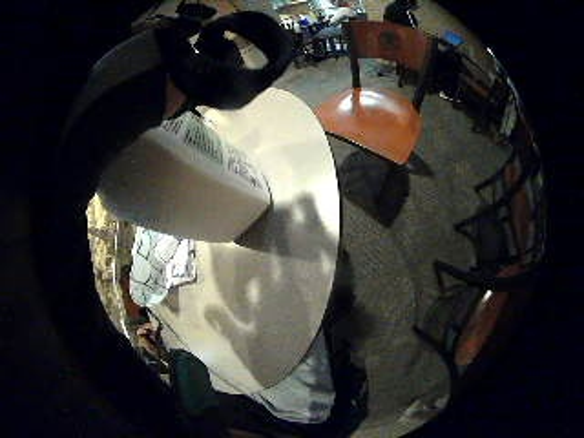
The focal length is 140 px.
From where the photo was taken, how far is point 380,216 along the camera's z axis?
733 mm

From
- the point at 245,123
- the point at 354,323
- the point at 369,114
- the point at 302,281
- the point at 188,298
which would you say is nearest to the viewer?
the point at 302,281

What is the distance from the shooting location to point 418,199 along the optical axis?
2.149 feet

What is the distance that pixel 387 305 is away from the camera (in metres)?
0.563

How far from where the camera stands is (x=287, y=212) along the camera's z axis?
0.122 meters

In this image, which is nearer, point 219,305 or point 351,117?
point 219,305

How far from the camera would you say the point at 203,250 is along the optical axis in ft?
0.508

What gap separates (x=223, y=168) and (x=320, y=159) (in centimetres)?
8.6

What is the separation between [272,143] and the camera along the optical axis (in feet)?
0.517

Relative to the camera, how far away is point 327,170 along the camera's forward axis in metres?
0.118

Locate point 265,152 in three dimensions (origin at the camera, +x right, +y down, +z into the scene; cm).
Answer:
(-3.8, -7.1, 15.8)

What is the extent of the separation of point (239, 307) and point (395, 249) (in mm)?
815

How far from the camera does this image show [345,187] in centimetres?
87.3

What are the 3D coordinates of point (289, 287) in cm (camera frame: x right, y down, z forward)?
(-0.6, 6.1, 10.2)

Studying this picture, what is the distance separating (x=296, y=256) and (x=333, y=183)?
6.7 cm

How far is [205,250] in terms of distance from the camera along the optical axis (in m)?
0.153

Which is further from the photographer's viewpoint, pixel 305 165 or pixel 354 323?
pixel 354 323

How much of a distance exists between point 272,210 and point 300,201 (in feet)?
0.092

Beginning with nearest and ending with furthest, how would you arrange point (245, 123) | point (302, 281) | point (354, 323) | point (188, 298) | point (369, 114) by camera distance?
point (302, 281) → point (188, 298) → point (245, 123) → point (369, 114) → point (354, 323)

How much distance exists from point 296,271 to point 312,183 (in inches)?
2.97

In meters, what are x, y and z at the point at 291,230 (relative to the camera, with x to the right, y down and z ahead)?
(-0.005, 0.017, 0.116)

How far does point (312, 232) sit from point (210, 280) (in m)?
0.135
